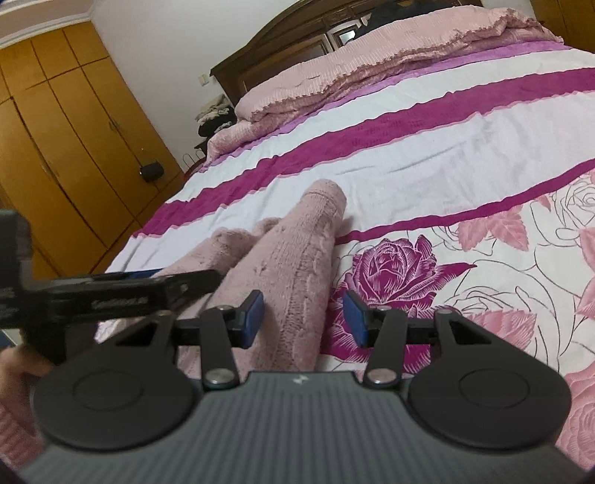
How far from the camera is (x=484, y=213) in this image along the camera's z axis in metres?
0.200

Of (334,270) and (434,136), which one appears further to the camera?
(434,136)

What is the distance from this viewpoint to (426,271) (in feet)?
0.625

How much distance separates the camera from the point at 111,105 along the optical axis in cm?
194.5

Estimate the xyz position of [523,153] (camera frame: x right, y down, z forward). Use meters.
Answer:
(0.243, -0.081, 0.222)

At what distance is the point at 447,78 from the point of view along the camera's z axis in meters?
0.575

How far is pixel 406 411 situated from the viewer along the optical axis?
0.142 feet

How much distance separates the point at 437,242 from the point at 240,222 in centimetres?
30.6

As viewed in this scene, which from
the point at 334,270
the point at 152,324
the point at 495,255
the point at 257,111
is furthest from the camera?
the point at 257,111

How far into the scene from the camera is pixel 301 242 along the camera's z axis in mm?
190

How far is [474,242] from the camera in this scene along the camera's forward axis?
184 millimetres

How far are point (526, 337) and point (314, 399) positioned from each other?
13.1 centimetres

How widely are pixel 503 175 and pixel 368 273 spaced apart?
0.170 m

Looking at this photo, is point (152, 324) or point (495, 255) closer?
point (152, 324)

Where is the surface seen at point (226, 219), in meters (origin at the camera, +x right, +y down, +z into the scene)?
(-0.131, -0.015, 0.472)

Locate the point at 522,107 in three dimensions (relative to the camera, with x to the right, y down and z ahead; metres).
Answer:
(0.336, -0.184, 0.289)

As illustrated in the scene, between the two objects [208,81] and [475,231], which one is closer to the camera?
[475,231]

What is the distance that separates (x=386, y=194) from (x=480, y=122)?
19.6 centimetres

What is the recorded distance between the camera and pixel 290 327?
0.462 ft

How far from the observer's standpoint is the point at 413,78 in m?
0.692

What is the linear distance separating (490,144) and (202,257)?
338 mm

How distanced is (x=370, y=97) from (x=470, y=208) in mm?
614

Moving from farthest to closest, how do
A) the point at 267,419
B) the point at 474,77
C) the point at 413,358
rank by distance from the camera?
the point at 474,77
the point at 413,358
the point at 267,419
